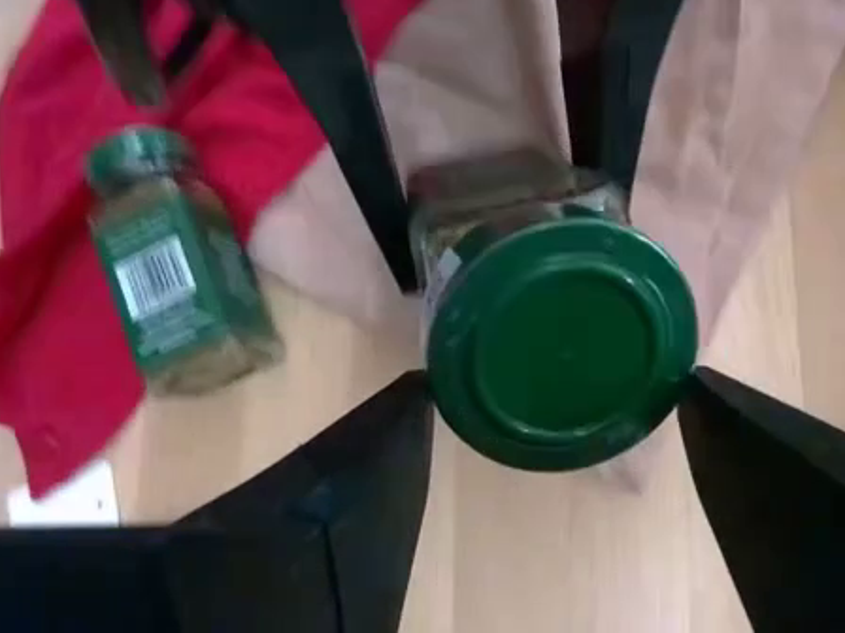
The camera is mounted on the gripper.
Question: To get the green-capped jar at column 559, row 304 more centred, should the arm rotate the camera a bit left?
Answer: no

Question: If the camera pans left, does the green-capped jar leave the frame later or earlier than whatever is at the centre right now?
Answer: earlier

Question: Cutting the print down the middle and keeping only the right piece, would you still have most of the red cloth at column 48, row 358?
Answer: no

